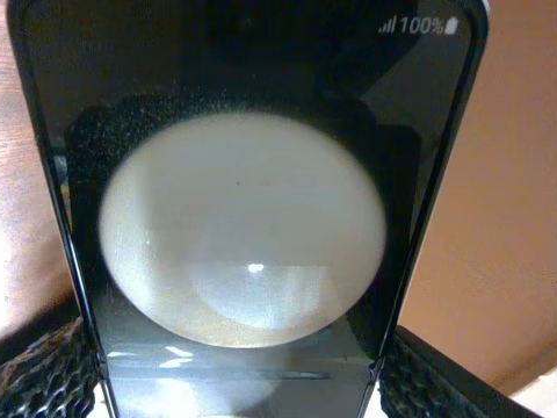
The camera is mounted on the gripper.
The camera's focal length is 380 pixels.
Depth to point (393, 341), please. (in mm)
92 mm
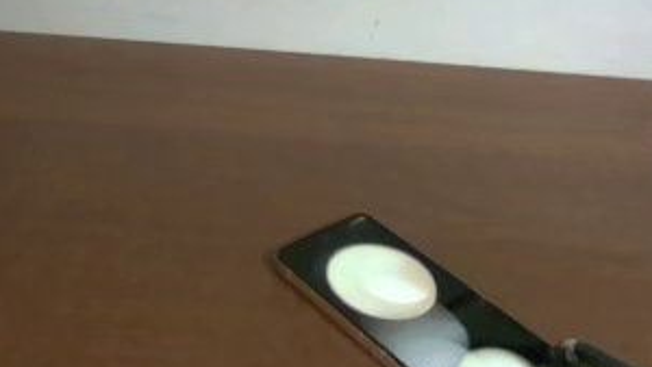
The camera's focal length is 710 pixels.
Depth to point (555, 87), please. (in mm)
639 mm
